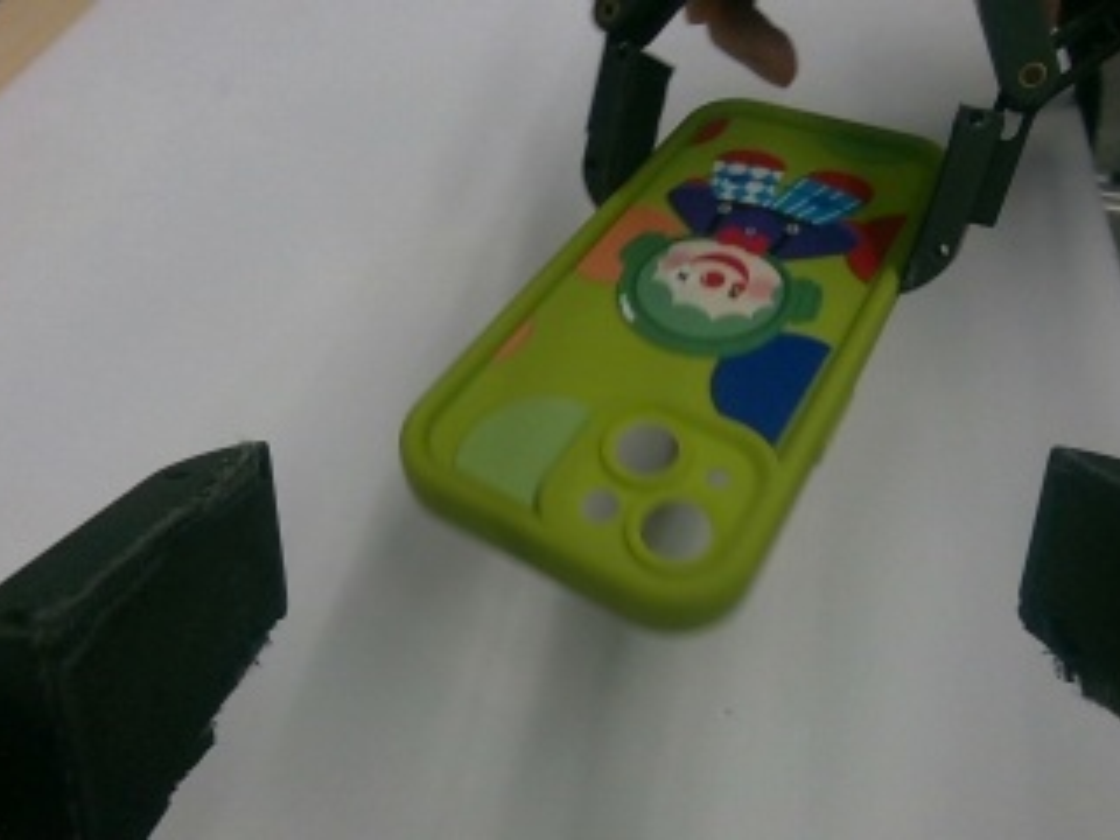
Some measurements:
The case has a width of 7.9cm.
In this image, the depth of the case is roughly 16.9cm.
